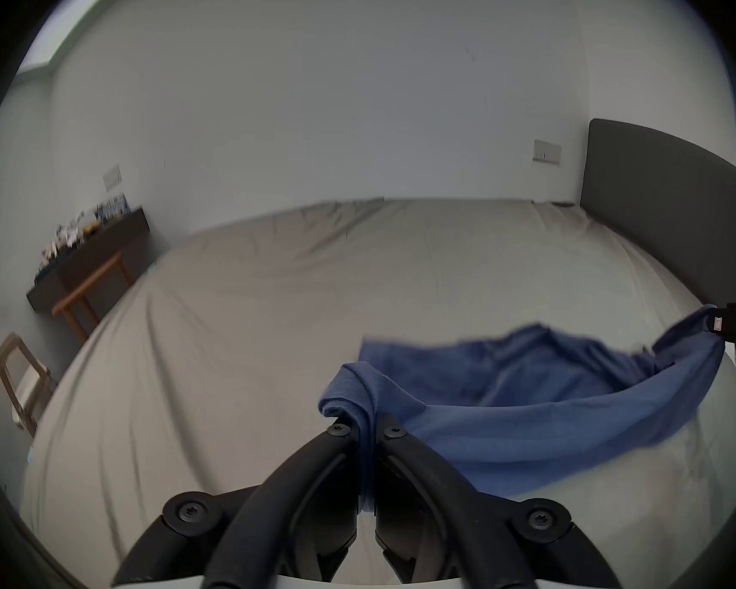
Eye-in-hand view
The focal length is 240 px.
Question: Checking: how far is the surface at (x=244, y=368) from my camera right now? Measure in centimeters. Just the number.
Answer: 31.4

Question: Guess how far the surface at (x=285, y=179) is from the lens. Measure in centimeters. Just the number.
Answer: 90.2

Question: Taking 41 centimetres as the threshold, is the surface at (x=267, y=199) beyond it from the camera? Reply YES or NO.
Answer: YES

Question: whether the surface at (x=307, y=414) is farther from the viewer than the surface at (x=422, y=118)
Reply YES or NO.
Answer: NO

